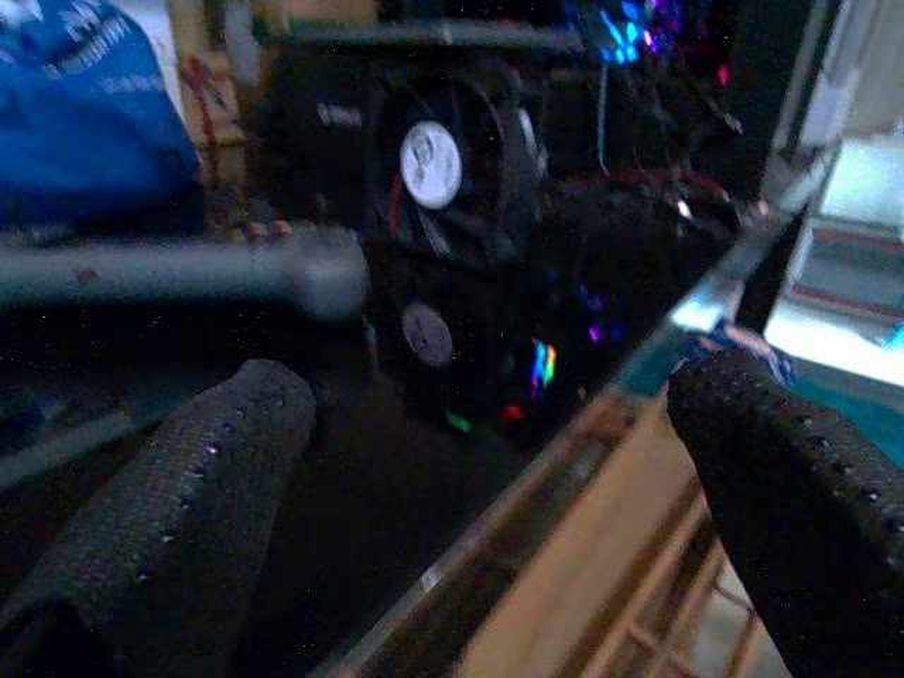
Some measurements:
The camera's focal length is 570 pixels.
Give me the depth of the computer fans. A rough figure will do.
About 39cm
Do you know how wide the computer fans is? A rough figure will do.
About 12cm
